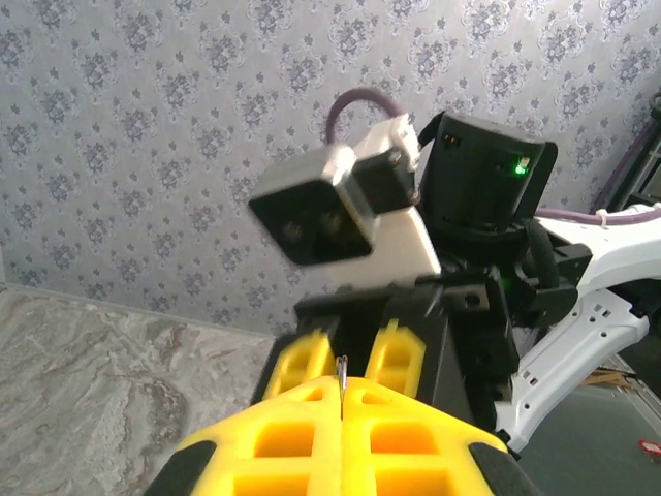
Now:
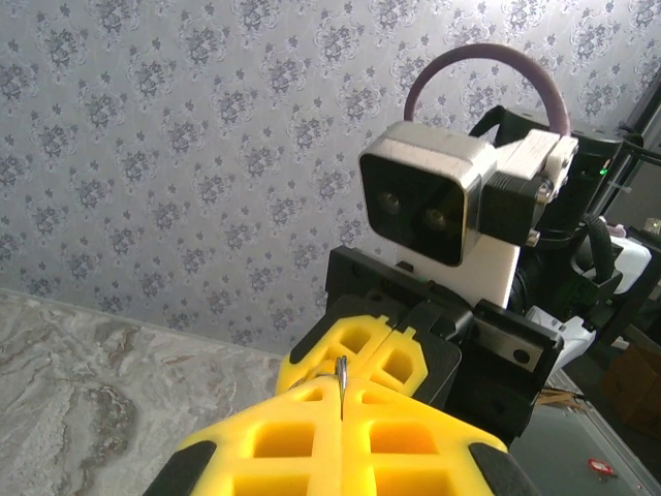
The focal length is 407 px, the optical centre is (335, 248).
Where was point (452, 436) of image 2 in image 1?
on the gripper
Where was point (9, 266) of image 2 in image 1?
[69, 273]
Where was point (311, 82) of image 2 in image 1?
[329, 78]
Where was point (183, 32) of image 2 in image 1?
[203, 43]
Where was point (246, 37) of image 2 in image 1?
[263, 41]
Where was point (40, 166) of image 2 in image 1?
[87, 182]
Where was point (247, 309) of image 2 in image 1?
[284, 302]
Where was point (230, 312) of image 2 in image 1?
[269, 306]
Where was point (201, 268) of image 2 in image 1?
[239, 265]
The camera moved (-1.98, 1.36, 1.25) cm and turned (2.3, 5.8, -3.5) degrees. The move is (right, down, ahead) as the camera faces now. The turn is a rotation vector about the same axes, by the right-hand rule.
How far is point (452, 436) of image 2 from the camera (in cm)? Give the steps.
Match in image 1: it moves with the camera, so can't triangulate
Depth ≈ 6.5 cm
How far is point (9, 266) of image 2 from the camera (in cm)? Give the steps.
Match in image 1: (69, 273)
Lens distortion: small
Corrected for the turn = (69, 273) rotated by (-2.3, -5.8, 3.5) degrees = (3, 273)
Parallax in y = 273 - 266 = 7 px, too small to triangulate
Depth ≈ 65.7 cm
